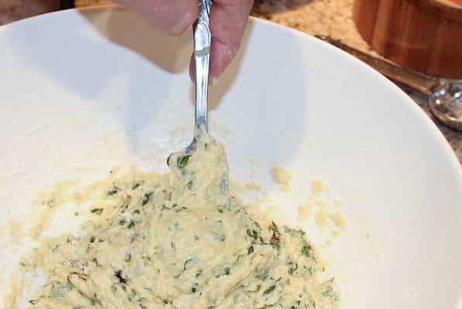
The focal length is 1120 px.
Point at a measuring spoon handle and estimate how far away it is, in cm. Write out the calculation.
Location: (387, 66)
Edges: (316, 36), (430, 88)
Size in pixels = sqrt((430 - 316)^2 + (88 - 36)^2) = 125 px
Actual size: about 6.8 cm
Distance from the camera = focal length * actual size / size in pixels = 1120 * 6.8 / 125 = 60.9 cm
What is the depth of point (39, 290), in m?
0.51
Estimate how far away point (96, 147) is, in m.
0.55
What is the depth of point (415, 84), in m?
0.60
